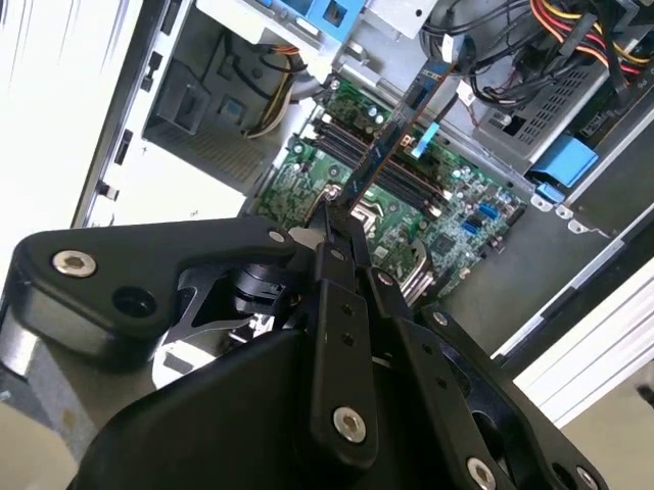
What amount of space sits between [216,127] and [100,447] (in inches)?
14.23

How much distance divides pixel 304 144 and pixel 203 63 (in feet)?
0.396

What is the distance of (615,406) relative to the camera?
1.773 meters

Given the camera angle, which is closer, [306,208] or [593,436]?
[306,208]

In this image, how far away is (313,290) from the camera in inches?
3.87

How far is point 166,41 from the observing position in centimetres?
24.0

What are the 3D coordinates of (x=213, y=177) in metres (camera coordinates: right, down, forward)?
(-0.080, -0.048, 0.287)

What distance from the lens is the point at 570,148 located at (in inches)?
10.33

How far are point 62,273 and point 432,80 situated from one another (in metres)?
0.141

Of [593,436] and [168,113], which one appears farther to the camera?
[593,436]

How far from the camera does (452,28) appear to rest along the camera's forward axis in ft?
1.129

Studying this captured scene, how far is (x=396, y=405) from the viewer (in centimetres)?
8.0

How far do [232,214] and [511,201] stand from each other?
0.295m

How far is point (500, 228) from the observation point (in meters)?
0.439

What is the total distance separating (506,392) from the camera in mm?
93

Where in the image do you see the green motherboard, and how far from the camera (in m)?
(451, 205), 0.433 m

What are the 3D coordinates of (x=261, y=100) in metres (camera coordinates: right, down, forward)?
(-0.065, -0.145, 0.406)

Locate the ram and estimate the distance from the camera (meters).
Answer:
(394, 138), 0.160 meters
